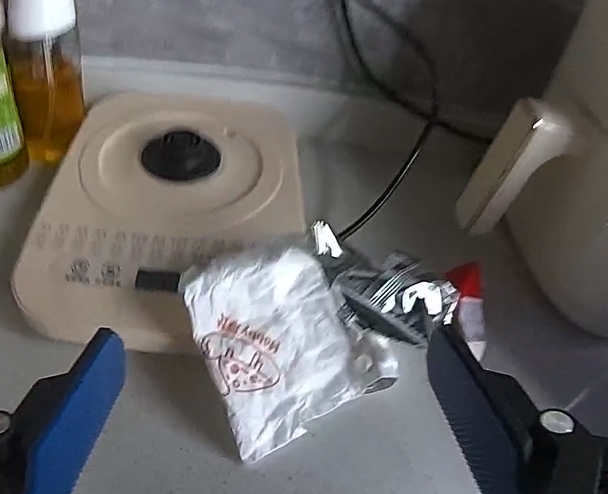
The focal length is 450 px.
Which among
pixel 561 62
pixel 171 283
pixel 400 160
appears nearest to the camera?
pixel 171 283

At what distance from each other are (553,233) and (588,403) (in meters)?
0.13

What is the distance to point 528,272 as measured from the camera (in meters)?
0.34

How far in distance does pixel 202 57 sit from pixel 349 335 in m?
0.26

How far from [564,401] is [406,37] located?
311 mm

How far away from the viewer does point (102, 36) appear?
0.32 meters

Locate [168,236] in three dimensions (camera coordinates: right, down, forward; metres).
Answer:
(-0.079, -0.006, 0.257)

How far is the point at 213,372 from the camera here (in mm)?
202

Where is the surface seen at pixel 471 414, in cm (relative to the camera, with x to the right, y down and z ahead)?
(3.6, 3.6, 8.9)

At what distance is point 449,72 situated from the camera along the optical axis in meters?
0.38

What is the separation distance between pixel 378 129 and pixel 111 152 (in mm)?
234

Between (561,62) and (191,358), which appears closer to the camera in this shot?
(191,358)

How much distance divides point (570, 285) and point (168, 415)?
0.923ft

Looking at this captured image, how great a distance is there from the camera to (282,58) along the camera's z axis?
1.170 feet

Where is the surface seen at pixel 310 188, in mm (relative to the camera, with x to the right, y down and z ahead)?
(6, -47, 357)

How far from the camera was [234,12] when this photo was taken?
1.057 ft

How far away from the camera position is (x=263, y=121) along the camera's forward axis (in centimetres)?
35.6

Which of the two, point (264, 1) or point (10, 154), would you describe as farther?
point (264, 1)

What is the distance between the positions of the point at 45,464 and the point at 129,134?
0.29 metres

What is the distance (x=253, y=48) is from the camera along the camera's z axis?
0.35 metres

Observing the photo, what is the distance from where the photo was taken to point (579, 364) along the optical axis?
288mm

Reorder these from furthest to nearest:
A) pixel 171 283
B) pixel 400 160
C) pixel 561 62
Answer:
pixel 400 160 → pixel 561 62 → pixel 171 283

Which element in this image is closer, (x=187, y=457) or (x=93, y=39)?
(x=187, y=457)
